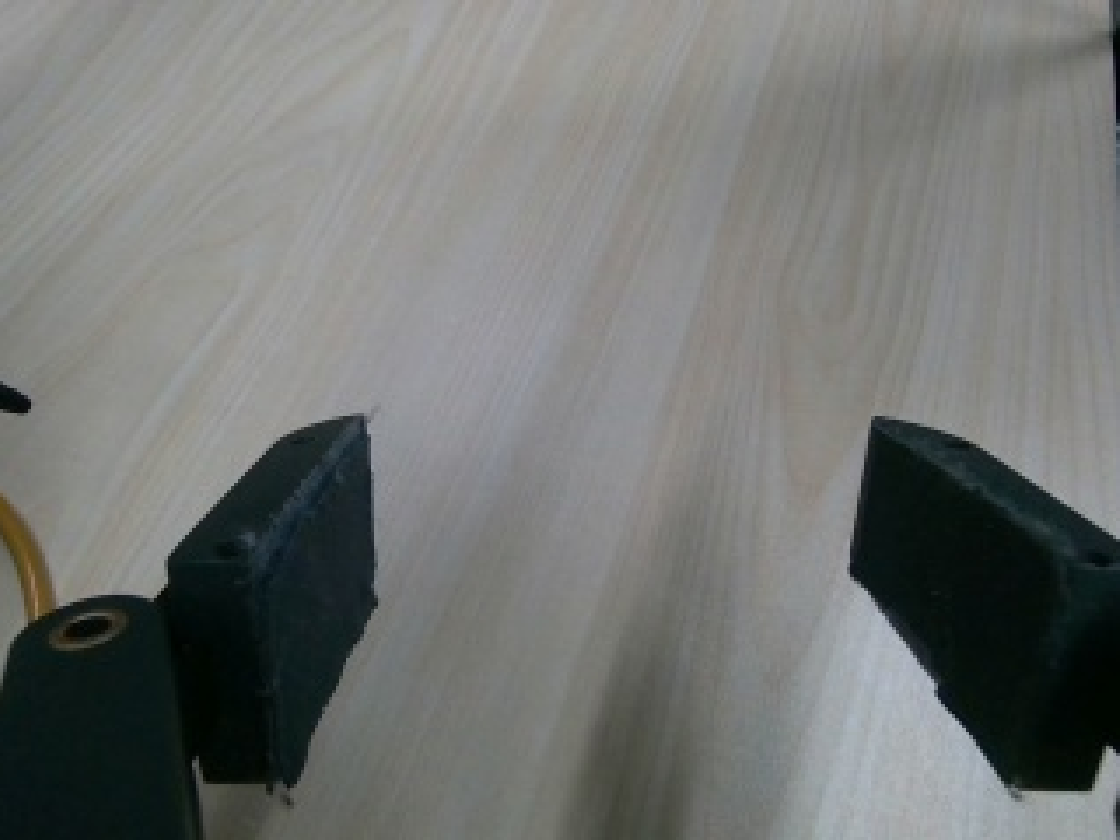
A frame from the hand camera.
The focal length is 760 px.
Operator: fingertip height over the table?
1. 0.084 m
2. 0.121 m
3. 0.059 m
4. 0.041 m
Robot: 3
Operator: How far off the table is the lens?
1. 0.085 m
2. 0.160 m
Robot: 2
